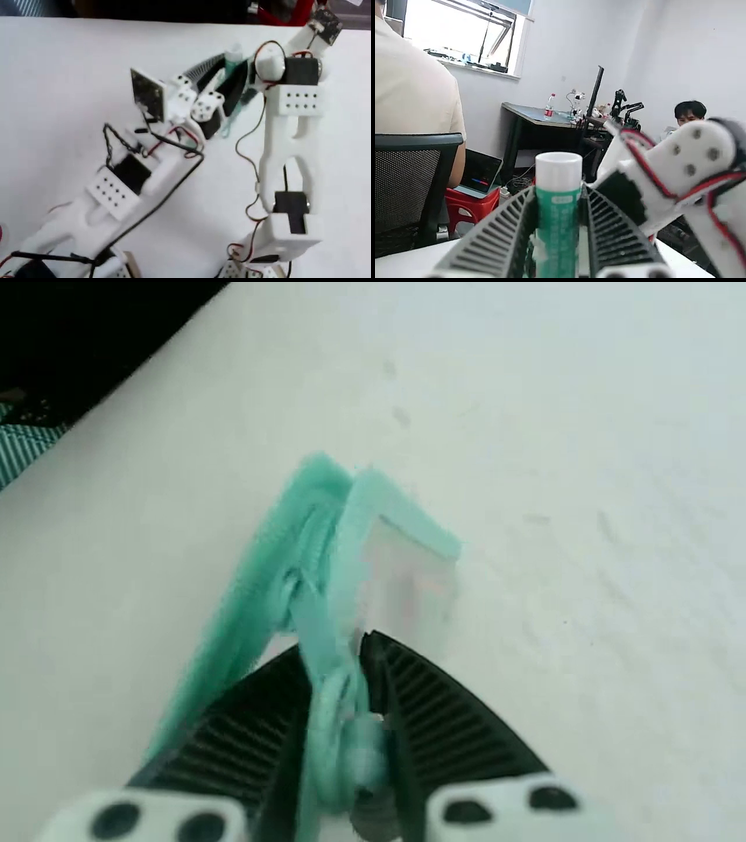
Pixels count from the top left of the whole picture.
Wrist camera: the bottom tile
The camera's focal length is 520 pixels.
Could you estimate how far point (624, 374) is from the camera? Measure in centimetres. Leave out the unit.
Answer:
25.2
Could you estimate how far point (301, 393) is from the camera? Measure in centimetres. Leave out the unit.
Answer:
30.4
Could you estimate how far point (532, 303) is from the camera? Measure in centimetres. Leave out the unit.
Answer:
26.4
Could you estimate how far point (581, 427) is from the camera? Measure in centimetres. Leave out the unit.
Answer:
25.8
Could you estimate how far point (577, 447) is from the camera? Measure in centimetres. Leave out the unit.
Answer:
25.9
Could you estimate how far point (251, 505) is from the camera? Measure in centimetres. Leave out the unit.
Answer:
31.6
